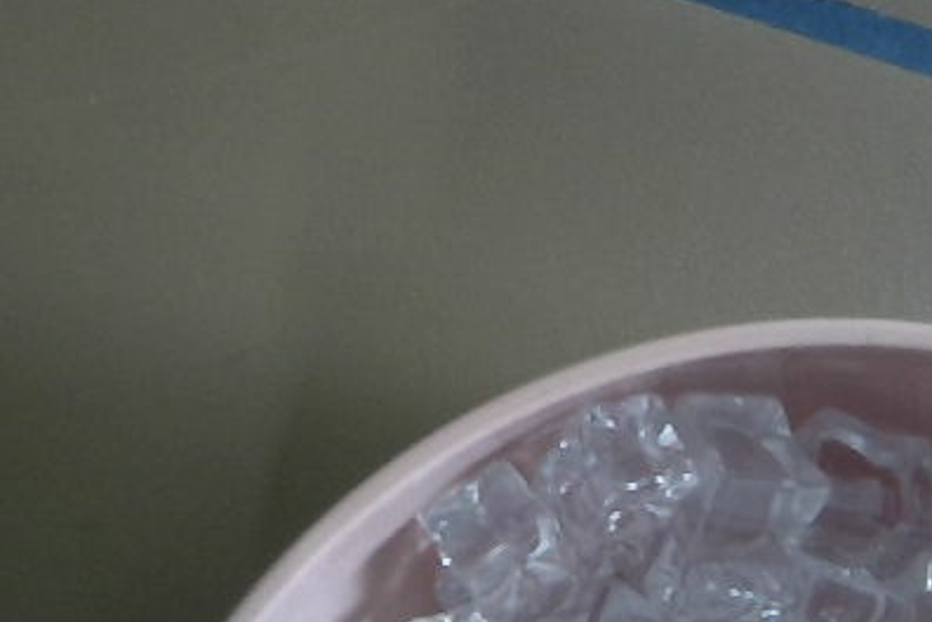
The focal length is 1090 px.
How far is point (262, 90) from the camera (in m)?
0.24
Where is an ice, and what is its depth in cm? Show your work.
Position in the image: (871, 526)
Edge pixels: (837, 560), (877, 429)
Size in the image = sqrt((877 - 837)^2 + (560 - 429)^2) = 137 px
True size ≈ 2.5 cm
Distance = focal length * true size / size in the image = 1090 * 2.5 / 137 = 19.9 cm
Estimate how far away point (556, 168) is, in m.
0.24
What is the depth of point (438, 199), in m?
0.24
